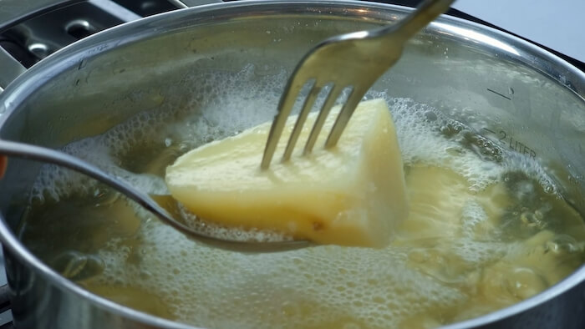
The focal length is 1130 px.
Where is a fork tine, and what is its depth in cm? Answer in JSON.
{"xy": [280, 120], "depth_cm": 35.0}
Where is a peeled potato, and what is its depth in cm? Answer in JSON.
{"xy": [302, 183], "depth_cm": 34.3}
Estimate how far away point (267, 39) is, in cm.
44.7
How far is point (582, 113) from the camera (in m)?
0.401
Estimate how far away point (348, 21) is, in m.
0.443
